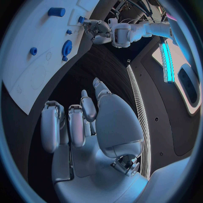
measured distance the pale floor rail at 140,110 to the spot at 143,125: 0.37 m
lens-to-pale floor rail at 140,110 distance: 1.31 m
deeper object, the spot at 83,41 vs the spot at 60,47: the spot at 83,41
